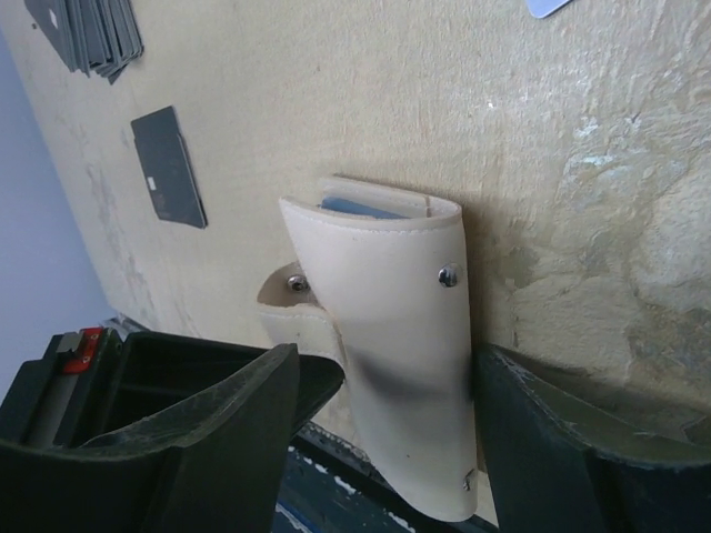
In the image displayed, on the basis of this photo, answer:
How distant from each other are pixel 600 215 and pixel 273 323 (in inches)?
4.61

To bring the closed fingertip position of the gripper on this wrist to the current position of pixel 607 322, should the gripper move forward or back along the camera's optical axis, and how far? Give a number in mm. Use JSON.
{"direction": "back", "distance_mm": 35}

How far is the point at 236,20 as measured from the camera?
7.71 inches

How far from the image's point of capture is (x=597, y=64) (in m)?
0.096

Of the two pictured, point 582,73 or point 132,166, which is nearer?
point 582,73

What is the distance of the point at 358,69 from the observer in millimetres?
151

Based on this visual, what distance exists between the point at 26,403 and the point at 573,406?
0.503 feet

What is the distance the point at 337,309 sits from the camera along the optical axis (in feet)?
0.498

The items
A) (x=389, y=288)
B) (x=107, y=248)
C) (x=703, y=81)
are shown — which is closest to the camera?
(x=703, y=81)

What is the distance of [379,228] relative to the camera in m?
0.128

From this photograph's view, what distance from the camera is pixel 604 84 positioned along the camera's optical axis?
0.096 metres

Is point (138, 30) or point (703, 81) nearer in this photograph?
point (703, 81)

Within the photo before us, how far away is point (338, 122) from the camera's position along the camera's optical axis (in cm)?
16.8

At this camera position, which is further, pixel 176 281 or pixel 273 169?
pixel 176 281

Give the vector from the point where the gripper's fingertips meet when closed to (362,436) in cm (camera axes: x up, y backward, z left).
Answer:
(-3.6, -3.4, 0.6)

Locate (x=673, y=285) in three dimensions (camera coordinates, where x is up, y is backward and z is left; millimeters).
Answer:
(-4, -98, -68)

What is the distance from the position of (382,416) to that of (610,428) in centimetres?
9.3

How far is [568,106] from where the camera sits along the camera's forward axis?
0.340ft

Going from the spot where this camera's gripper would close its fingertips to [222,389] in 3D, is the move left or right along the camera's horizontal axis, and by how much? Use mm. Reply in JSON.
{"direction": "left", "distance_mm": 36}

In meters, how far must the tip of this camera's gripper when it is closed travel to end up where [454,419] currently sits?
0.031

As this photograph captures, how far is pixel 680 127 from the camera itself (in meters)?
0.088

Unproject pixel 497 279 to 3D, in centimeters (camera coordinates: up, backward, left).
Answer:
(-0.4, -13.5, -4.0)

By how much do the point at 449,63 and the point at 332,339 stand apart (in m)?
0.094

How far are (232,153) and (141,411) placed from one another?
0.126 metres

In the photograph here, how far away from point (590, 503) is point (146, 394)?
14.8 centimetres

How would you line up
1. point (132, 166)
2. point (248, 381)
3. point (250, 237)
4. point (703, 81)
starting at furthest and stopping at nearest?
point (132, 166)
point (250, 237)
point (248, 381)
point (703, 81)

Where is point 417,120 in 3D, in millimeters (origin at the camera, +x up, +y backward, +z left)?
(42, -139, -18)
